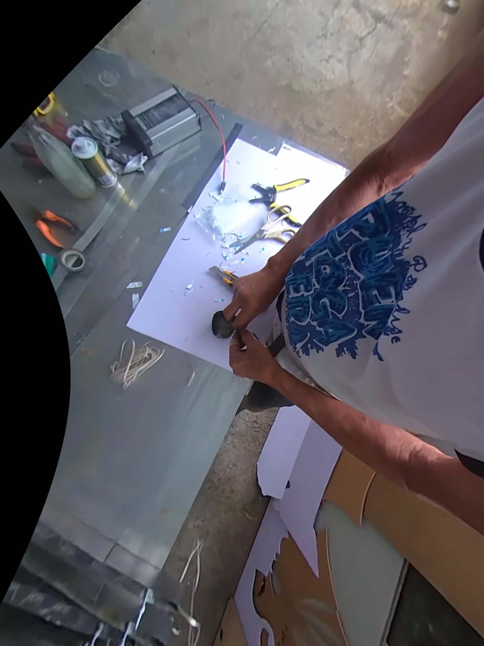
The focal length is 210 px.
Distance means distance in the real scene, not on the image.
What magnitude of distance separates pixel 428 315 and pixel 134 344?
525 millimetres

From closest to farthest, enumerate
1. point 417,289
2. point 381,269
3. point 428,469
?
point 417,289
point 381,269
point 428,469

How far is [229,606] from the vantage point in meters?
1.04

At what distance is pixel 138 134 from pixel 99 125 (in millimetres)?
129

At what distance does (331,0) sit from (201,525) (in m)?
3.46

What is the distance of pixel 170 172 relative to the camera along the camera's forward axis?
608mm

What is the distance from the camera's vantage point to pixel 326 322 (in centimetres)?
29.0

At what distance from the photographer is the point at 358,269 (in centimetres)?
25.3

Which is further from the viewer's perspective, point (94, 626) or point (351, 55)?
point (351, 55)

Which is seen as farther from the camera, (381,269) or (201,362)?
(201,362)

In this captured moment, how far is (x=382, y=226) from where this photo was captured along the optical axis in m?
0.21

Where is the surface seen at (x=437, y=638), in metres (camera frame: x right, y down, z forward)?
(0.466, 0.752, 0.498)

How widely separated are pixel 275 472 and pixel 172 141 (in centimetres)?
148.8

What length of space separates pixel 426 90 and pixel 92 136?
7.737 ft

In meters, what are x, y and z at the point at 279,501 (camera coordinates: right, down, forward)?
(0.191, 0.895, 1.049)

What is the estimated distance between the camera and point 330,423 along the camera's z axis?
0.32 metres

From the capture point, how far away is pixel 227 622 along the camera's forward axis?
1.02 meters

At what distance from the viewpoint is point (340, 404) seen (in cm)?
32.7

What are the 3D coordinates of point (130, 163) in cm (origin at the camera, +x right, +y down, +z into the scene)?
(-31.2, -44.7, 58.4)

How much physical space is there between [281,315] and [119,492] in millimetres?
515

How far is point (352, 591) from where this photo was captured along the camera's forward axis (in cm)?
67.1

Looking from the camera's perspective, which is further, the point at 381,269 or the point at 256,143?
the point at 256,143

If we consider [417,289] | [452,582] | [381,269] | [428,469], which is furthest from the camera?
[452,582]
